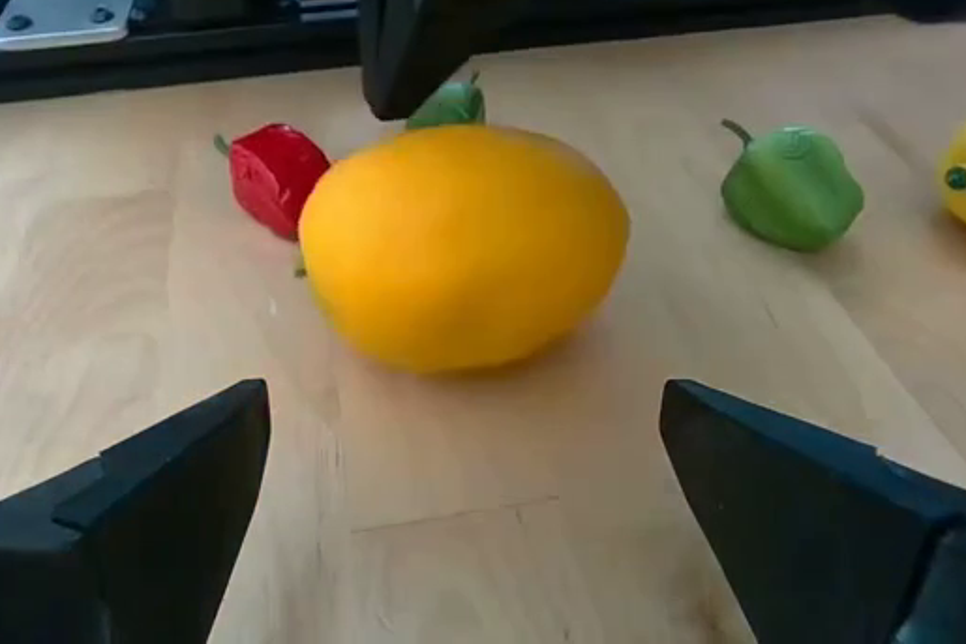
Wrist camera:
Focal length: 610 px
In the wrist view, how should the gripper be shifted to sit in line with the yellow lemon at (466, 222)?
left: 0.1cm, up: 3.2cm

What 3D move, in the hand's own frame, puts the fingertips on the red pepper at (278, 158)?
left: 4.8cm, up: 3.8cm, forward: 7.8cm

Estimate how far the green pepper at (790, 186) sits to the left or right of the gripper tips.
right: 9.3cm

Given the wrist camera frame, should the end effector be moved up or down to point directly at the green pepper at (790, 186)?
up

Estimate how much forward motion is left before the fingertips come level with the green pepper at (790, 186).
roughly 7.1cm

How far is the yellow lemon at (466, 222) beyond where the jaws currently end, along the gripper axis?
roughly 1.5cm

